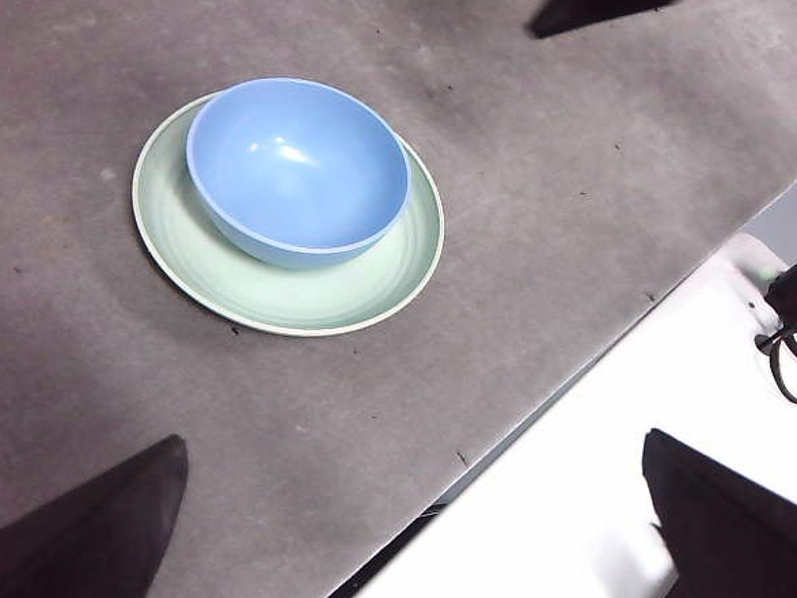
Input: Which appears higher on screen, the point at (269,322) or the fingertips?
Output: the point at (269,322)
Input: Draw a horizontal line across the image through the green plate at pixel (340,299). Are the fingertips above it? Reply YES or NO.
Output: NO
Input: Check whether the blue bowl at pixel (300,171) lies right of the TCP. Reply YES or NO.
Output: NO
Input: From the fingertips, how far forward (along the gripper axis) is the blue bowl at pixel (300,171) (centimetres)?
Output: 33.7
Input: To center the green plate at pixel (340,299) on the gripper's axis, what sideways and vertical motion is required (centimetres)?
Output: left by 5.1; down by 6.8
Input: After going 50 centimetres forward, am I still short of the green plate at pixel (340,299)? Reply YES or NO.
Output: NO
